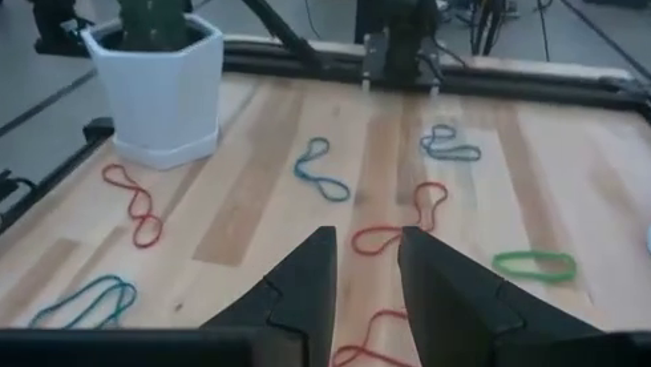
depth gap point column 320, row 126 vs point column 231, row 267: 20.0 cm.
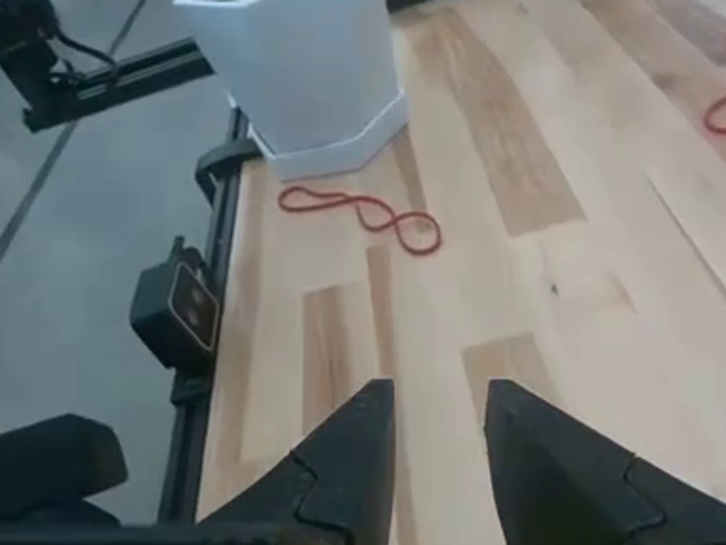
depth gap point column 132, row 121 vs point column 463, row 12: 238.4 cm.
